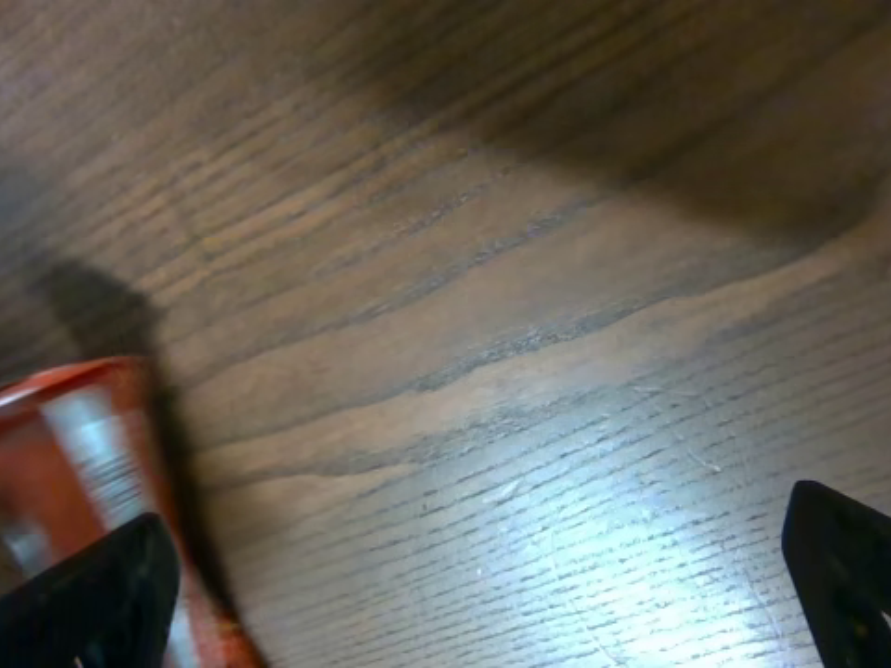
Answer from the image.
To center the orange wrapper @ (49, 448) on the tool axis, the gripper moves 11.4 centimetres to the left and 2.6 centimetres down.
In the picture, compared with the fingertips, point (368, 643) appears lower.
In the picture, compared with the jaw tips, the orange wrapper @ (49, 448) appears higher.
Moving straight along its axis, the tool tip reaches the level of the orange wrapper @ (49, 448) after 6.3 centimetres.
